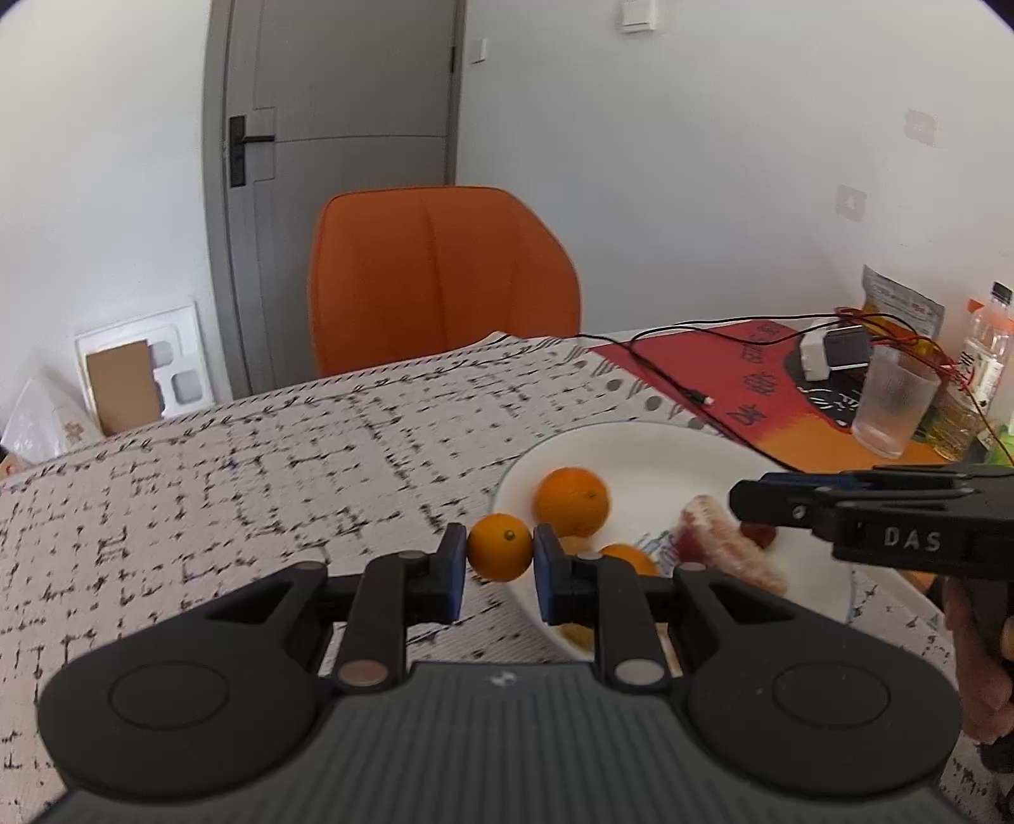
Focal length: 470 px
Input: Would choosing the cup be an error if the request was for whichever of the cup and the orange at (571, 496) is further left in the image?
Output: yes
Input: Which side of the orange at (571, 496) needs a block so the cup can't slide sideways into it, left or right, from the camera's view?
Output: right
Input: Would lifting the patterned cloth at (346, 470) straight up in the picture leave it on the left side of the image?
Output: yes
